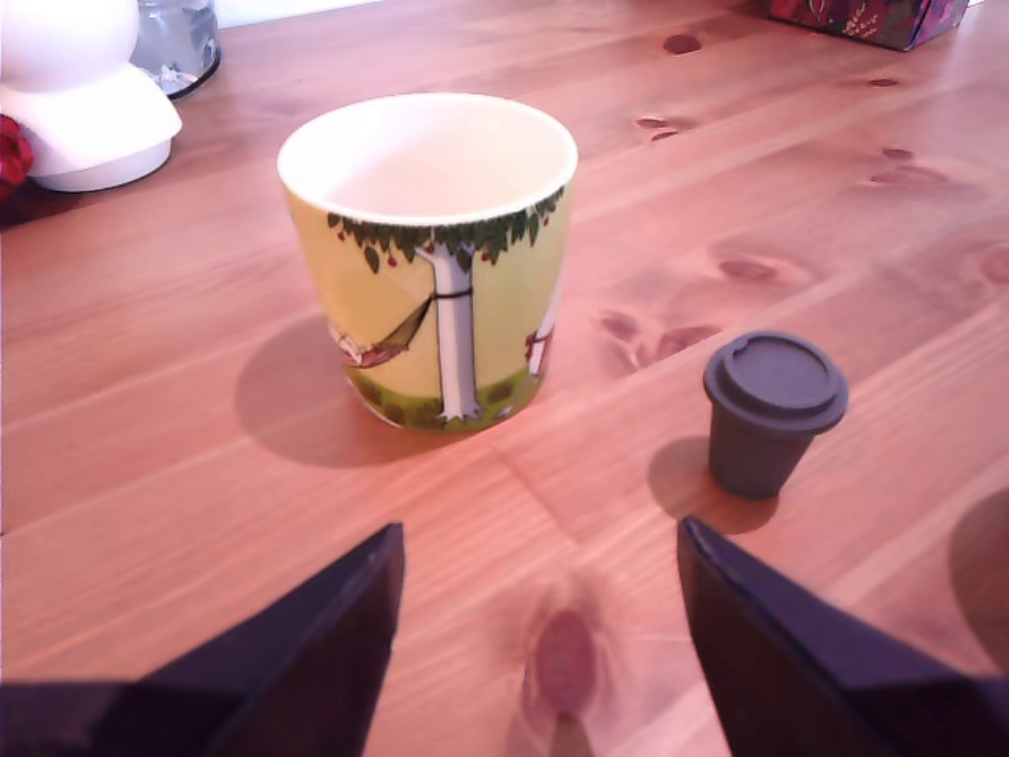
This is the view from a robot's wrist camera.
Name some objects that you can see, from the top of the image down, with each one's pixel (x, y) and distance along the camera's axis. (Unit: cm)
clear glass jar: [177, 46]; 40.4 cm
white ceramic object: [92, 119]; 32.4 cm
red flower: [16, 160]; 30.6 cm
yellow ceramic cup: [432, 227]; 17.1 cm
small dark gray cup: [771, 393]; 18.3 cm

